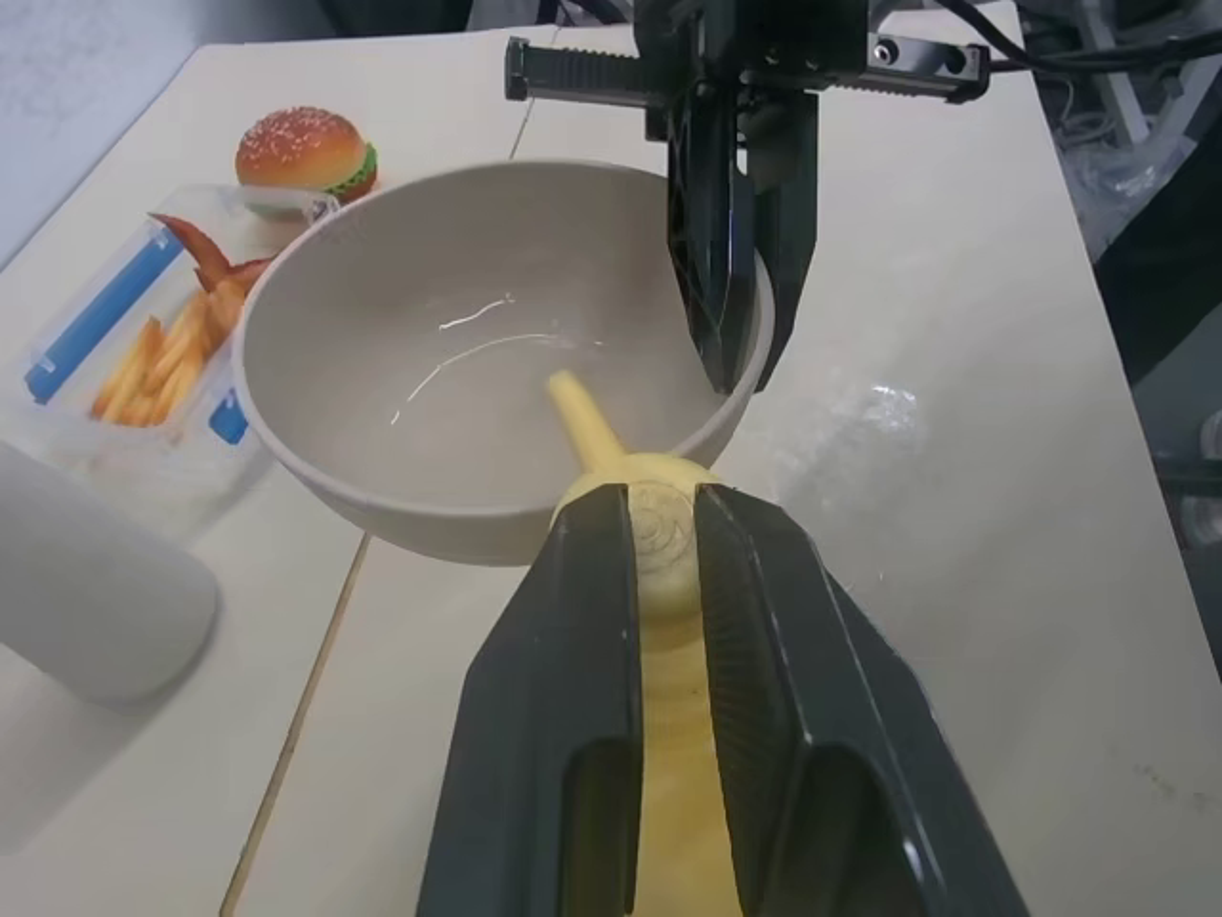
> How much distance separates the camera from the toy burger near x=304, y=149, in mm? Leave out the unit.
457
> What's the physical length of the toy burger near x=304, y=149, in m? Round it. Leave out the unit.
0.08
